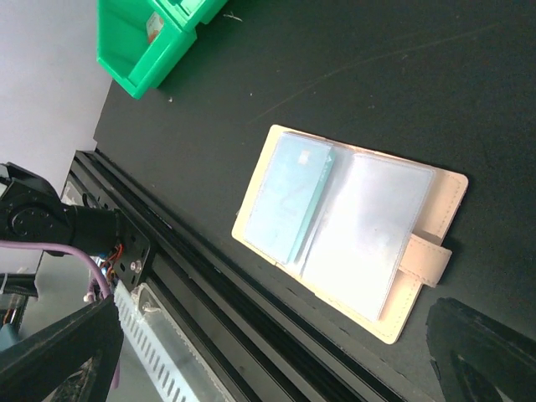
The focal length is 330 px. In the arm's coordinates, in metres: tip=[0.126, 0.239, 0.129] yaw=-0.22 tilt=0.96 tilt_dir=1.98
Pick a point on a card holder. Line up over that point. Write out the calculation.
Card holder: at (425, 260)
Going straight down, the gripper lands at: (412, 304)
Error right in the image ≈ 0.012 m
Error up in the image ≈ 0.023 m
Image right, in the arm's axes = (cos(yaw), sin(yaw)) = (cos(-0.22), sin(-0.22)) = (0.976, -0.218)
Image up, in the arm's axes = (-sin(yaw), cos(yaw)) = (0.218, 0.976)
Move = error right * image right + error up * image up = 0.012 * (0.976, -0.218) + 0.023 * (0.218, 0.976) = (0.017, 0.020) m
Goal = tip + move = (0.126, 0.239) + (0.017, 0.020) = (0.143, 0.259) m
Distance to move = sqrt(0.017^2 + 0.020^2) = 0.026 m
Lined up already (within 0.02 m)? 0.026 >= 0.02, so no
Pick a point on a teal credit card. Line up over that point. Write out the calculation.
Teal credit card: at (296, 175)
Going straight down, the gripper lands at: (412, 304)
Error right in the image ≈ -0.073 m
Error up in the image ≈ 0.093 m
Image right, in the arm's axes = (cos(yaw), sin(yaw)) = (cos(-0.22), sin(-0.22)) = (0.976, -0.218)
Image up, in the arm's axes = (-sin(yaw), cos(yaw)) = (0.218, 0.976)
Move = error right * image right + error up * image up = -0.073 * (0.976, -0.218) + 0.093 * (0.218, 0.976) = (-0.051, 0.107) m
Goal = tip + move = (0.126, 0.239) + (-0.051, 0.107) = (0.075, 0.346) m
Distance to move = sqrt((-0.051)^2 + 0.107^2) = 0.119 m
Lined up already (within 0.02 m)? 0.119 >= 0.02, so no
